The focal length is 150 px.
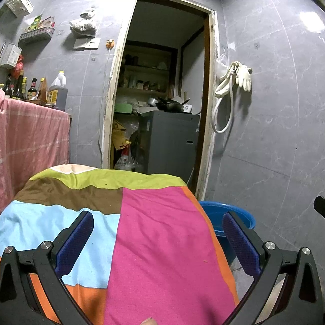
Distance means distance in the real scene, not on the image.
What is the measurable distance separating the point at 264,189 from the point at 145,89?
1996 millimetres

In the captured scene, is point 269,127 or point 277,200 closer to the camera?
point 277,200

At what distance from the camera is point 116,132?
176.2 cm

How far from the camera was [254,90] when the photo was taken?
0.771m

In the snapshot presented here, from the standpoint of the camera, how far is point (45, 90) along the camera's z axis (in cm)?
56.9

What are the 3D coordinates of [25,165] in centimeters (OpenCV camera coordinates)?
(-41.4, 0.4, 32.4)

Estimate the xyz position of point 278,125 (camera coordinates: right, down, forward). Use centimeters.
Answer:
(61.8, -20.5, 62.7)

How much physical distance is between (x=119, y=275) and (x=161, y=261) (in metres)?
0.062

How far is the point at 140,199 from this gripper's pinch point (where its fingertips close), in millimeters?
230

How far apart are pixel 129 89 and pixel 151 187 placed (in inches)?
77.12

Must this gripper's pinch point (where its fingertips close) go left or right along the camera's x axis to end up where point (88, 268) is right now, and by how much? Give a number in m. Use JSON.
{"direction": "left", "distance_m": 0.082}

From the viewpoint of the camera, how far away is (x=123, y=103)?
6.289ft

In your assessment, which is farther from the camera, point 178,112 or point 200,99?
point 200,99

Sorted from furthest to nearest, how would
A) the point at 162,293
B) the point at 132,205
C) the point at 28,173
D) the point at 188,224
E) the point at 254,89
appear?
the point at 254,89 → the point at 28,173 → the point at 132,205 → the point at 188,224 → the point at 162,293

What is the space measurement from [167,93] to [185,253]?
228.1cm

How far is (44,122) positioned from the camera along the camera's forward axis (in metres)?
0.413

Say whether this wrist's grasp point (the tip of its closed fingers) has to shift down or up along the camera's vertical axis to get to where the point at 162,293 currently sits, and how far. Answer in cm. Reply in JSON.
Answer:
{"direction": "down", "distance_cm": 9.9}

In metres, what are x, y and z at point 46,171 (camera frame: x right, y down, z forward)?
(-0.349, 0.024, 0.366)

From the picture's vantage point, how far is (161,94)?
84.34 inches

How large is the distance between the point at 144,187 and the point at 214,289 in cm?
33.7

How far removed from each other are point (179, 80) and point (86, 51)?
5.198ft

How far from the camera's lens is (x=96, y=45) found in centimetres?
69.6

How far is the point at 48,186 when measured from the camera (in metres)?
0.319

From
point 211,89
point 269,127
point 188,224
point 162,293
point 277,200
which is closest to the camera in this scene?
point 162,293

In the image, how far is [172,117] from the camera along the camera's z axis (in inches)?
52.66

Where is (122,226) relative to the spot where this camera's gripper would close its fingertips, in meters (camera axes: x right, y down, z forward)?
(-0.060, 0.067, 0.103)

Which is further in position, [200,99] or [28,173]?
[200,99]
